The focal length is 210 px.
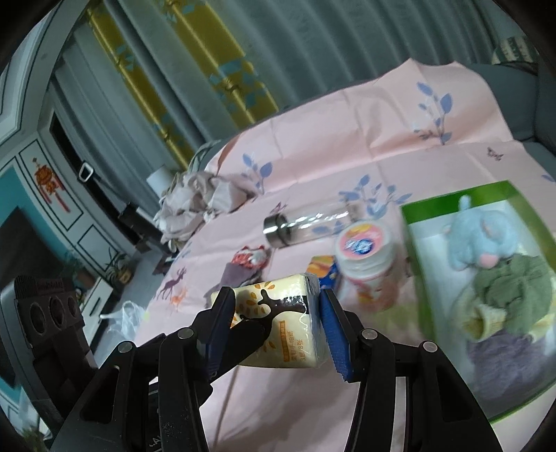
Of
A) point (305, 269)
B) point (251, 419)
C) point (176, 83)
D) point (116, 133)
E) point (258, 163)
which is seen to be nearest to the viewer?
point (251, 419)

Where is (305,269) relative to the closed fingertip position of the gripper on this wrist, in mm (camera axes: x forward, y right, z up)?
(229, 47, -17)

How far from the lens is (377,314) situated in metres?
0.235

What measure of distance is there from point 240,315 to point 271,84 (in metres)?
1.057

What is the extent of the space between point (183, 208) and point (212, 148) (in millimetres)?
302

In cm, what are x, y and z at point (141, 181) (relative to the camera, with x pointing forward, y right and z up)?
(134.7, -102.0, 42.3)

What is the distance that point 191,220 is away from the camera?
2.219ft

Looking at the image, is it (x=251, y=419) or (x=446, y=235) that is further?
(x=446, y=235)

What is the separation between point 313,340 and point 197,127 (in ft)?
3.869

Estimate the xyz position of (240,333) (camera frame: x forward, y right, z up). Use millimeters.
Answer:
(104, -19, -50)

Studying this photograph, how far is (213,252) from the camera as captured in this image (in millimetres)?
547

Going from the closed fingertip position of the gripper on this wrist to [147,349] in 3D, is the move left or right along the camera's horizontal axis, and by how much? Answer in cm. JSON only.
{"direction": "left", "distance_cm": 5.6}

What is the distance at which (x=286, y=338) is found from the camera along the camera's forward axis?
0.105 metres

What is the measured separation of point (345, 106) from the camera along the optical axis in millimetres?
486

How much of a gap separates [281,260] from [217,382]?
0.247 metres

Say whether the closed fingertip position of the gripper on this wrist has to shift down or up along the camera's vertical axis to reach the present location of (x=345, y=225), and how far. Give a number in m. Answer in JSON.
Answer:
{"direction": "up", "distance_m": 0.059}

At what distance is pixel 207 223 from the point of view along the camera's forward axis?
70.6 centimetres

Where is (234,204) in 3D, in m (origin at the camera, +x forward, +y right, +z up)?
(0.657, -0.132, 0.105)

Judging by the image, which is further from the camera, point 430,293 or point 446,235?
point 446,235

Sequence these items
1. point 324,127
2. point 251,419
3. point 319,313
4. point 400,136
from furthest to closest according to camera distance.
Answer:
point 324,127, point 400,136, point 251,419, point 319,313

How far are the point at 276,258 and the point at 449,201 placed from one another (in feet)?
1.039

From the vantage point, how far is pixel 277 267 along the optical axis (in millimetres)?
395

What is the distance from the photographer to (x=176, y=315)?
1.418 feet

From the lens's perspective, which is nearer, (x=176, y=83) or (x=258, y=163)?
(x=258, y=163)

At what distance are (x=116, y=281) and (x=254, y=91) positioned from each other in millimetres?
2160

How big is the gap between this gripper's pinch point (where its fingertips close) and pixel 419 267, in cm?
14.5

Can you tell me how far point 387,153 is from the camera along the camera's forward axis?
49.0 cm
